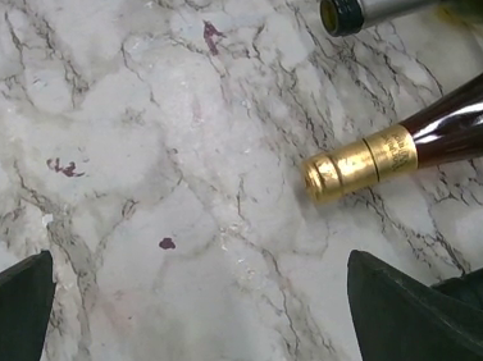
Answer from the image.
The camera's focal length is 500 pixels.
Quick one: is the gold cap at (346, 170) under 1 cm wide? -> No
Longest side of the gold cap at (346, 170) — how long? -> It's about 65 mm long.
